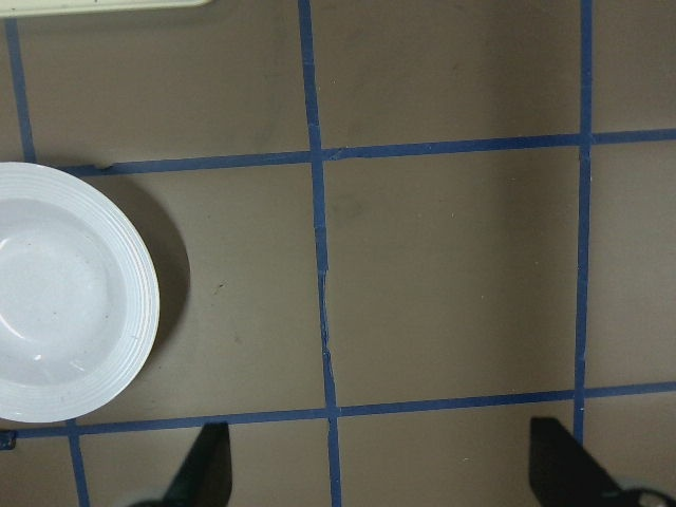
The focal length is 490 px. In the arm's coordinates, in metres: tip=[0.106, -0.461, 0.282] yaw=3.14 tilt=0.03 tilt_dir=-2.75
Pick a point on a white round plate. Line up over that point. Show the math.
White round plate: pixel (78, 280)
Going straight down, the gripper lands at: (345, 285)
Gap right in the image ~ -0.236 m
Gap up in the image ~ 0.012 m
Image right, in the arm's axes = (cos(yaw), sin(yaw)) = (cos(3.14), sin(3.14)) = (-1.000, 0.002)
Image up, in the arm's axes = (-sin(yaw), cos(yaw)) = (-0.002, -1.000)
Move = gap right * image right + gap up * image up = -0.236 * (-1.000, 0.002) + 0.012 * (-0.002, -1.000) = (0.236, -0.012) m
New position = tip + move = (0.106, -0.461) + (0.236, -0.012) = (0.342, -0.473) m
Distance to move = sqrt(0.236**2 + (-0.012)**2) = 0.236 m
Lined up before moving (within 0.02 m)? 0.236 >= 0.02, so no
